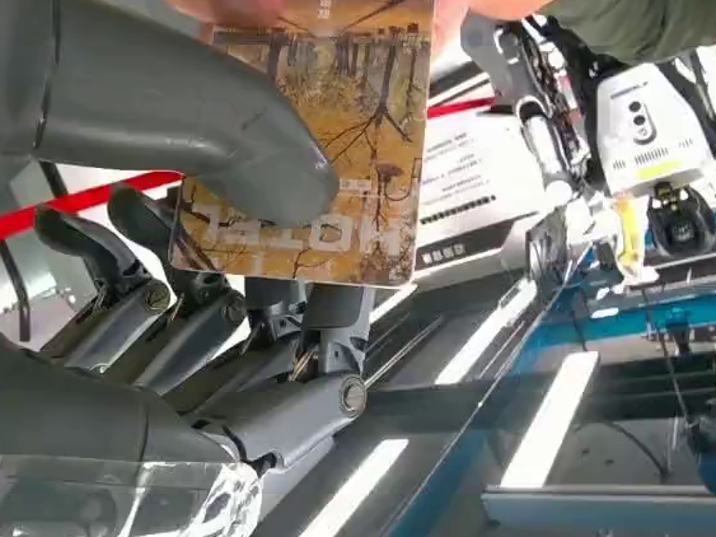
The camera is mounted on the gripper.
line length the surface at [696, 83] to the surface at [633, 269] - 1.8 ft
the surface at [637, 390] depth from viewpoint - 10.8 ft
measured depth of the surface at [461, 452] - 9.8 ft
which farther the surface at [537, 474] or the surface at [633, 269] - the surface at [537, 474]
the surface at [637, 390] / the surface at [519, 484] distance - 3.9 ft
front-most of the surface at [696, 83], the surface at [501, 410] - the surface at [696, 83]
